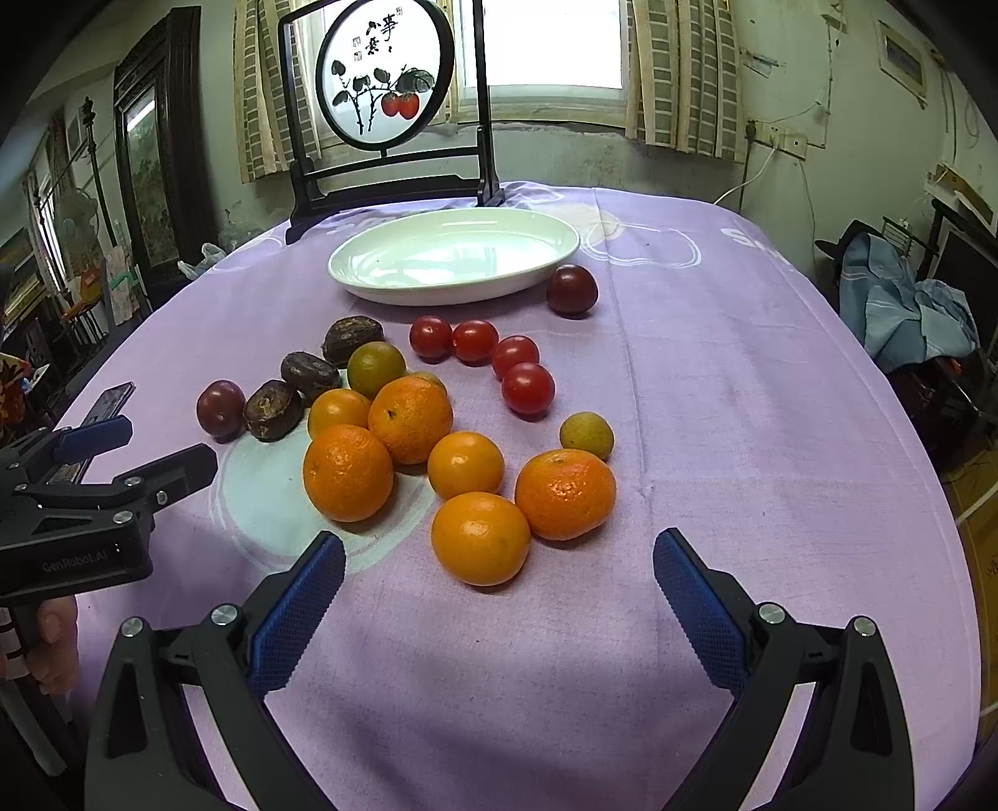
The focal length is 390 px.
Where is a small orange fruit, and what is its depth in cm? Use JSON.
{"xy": [479, 536], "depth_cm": 13.7}
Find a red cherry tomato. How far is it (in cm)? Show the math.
Pixel: (528, 384)
Opposite edges: (528, 362), (528, 415)
Span in the image = 415 - 362 = 53 px
True span ≈ 3.0 cm
Depth = focal length · true span / span in the image = 390 · 3.0 / 53 = 22.1 cm
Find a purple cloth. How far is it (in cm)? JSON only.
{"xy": [562, 688], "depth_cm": 11.9}
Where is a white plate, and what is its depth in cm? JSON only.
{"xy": [455, 254], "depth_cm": 38.9}
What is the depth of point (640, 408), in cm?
22.1
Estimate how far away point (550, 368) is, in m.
0.254
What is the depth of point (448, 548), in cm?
13.9
